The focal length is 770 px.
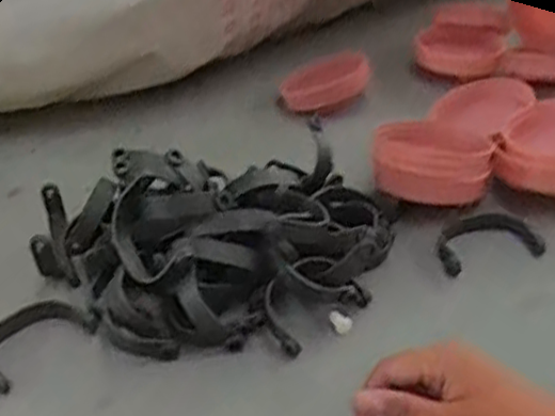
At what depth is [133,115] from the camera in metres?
0.82

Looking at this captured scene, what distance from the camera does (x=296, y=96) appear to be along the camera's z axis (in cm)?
89.0

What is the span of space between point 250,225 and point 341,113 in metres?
0.38

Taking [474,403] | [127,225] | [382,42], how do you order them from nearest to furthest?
[474,403] < [127,225] < [382,42]

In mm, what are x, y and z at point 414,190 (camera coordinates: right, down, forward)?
(105, -13, 590)

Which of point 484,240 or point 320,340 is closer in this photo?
point 320,340

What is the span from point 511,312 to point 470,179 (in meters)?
0.11

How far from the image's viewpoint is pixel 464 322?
53.0cm

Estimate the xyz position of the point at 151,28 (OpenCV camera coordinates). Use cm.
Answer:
(-11.9, -16.9, 73.1)

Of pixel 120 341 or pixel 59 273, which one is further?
pixel 59 273

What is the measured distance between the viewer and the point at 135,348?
0.52 m

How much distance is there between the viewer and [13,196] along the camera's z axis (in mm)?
704

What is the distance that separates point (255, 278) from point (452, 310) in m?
0.14

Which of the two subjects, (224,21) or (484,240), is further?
(224,21)

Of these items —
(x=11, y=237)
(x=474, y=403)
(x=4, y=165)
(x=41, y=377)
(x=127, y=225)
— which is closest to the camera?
(x=474, y=403)

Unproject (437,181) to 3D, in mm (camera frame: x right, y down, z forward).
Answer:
(116, -19, 561)

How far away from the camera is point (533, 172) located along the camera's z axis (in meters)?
0.58

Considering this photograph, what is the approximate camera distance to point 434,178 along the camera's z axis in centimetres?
56.1

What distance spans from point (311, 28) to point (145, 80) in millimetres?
269

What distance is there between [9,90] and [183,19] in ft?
0.60

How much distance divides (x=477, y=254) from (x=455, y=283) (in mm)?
33

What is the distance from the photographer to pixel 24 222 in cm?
64.8

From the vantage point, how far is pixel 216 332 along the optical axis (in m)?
0.51
